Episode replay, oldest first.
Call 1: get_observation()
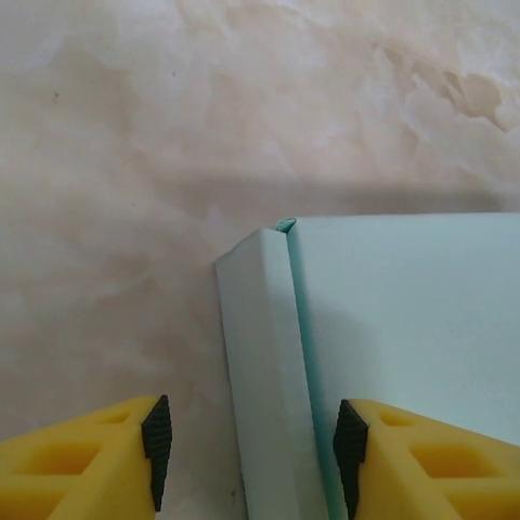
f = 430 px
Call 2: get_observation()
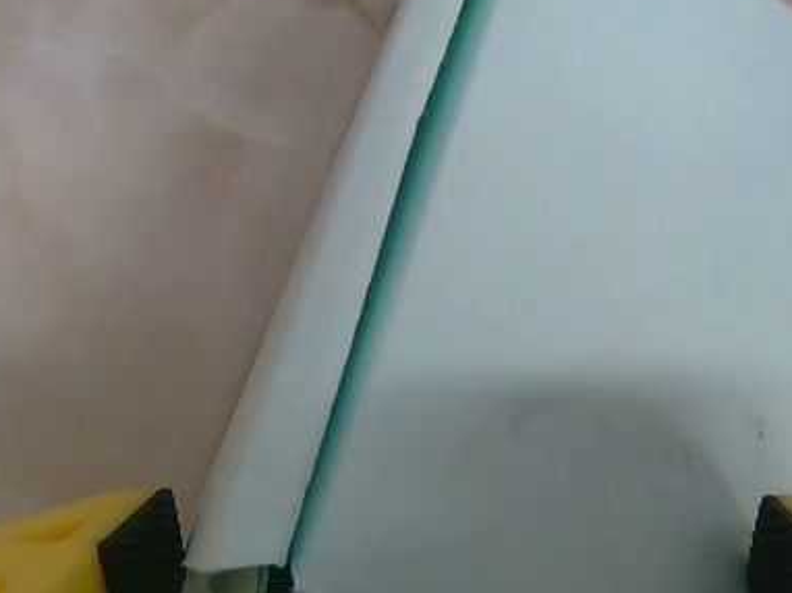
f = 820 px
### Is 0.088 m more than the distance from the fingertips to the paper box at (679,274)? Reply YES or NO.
YES.

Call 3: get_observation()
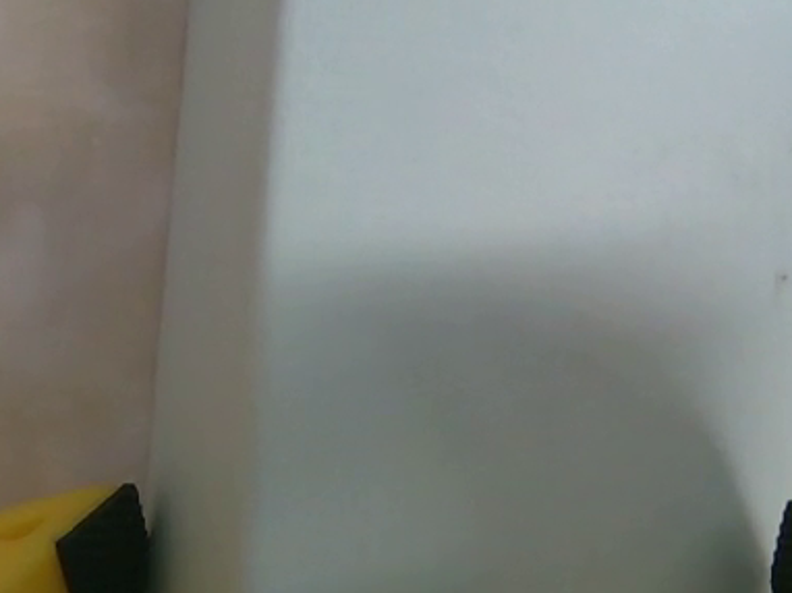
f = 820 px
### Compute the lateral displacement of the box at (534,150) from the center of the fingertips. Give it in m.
Estimate: 0.007 m right.

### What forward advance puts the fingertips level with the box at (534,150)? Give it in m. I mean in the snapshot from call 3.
0.013 m or so.

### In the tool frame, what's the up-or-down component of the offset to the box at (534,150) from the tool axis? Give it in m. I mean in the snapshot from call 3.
Around 0.042 m up, I think.

